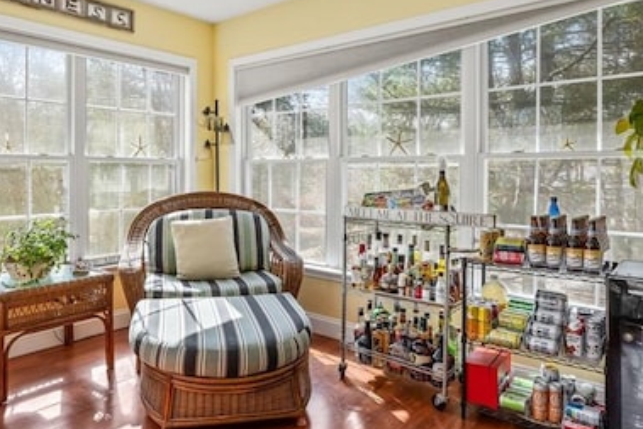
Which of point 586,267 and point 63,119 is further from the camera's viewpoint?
point 63,119

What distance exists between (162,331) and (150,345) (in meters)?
0.08

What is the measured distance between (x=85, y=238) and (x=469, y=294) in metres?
2.54

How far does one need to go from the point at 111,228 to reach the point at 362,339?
198cm

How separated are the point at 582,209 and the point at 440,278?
2.66ft

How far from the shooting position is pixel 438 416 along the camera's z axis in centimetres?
250

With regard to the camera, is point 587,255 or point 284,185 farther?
point 284,185

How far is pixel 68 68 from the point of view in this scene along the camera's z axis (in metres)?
3.09

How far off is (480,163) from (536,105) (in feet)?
1.39

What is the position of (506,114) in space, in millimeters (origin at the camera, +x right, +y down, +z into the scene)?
(1031, -582, 2828)

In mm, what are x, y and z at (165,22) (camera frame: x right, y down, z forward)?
(-1237, -1513, 3538)

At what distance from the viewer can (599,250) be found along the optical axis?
221cm

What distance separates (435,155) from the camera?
306 centimetres

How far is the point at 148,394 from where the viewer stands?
88.5 inches

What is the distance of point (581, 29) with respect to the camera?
8.52ft

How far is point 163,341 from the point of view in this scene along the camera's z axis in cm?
210

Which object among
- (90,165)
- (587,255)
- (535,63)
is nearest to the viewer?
(587,255)

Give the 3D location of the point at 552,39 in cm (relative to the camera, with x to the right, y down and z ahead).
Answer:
(122, -95, 267)

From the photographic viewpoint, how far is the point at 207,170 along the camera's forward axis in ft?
13.2

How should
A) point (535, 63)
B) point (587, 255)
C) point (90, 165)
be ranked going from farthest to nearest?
point (90, 165), point (535, 63), point (587, 255)

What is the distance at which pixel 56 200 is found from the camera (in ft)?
10.3

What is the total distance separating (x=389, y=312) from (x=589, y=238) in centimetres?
116

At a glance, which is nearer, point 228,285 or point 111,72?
point 228,285
